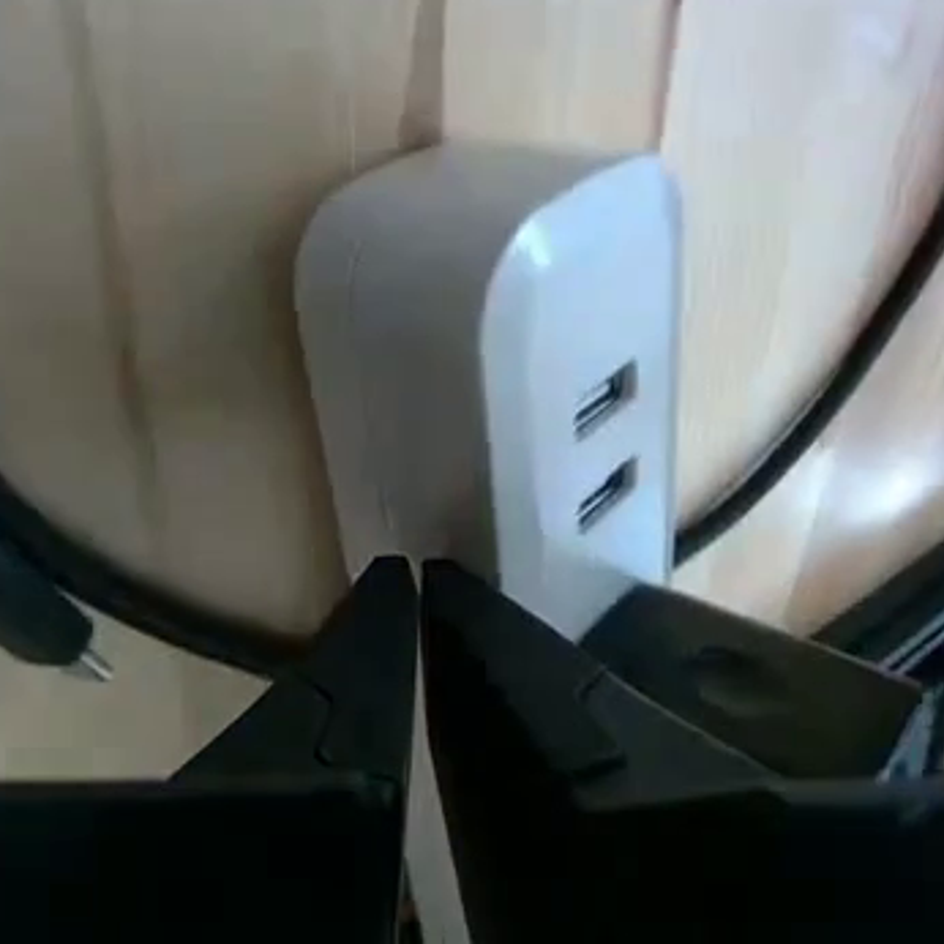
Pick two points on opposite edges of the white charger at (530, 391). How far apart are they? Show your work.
Real span ~ 5.1 cm
Edge pixels: (312, 386), (675, 395)
Span in the image = sqrt((675 - 312)**2 + (395 - 386)**2) = 363 px
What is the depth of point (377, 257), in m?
0.099
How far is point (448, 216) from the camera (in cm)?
9.6
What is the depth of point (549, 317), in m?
0.096
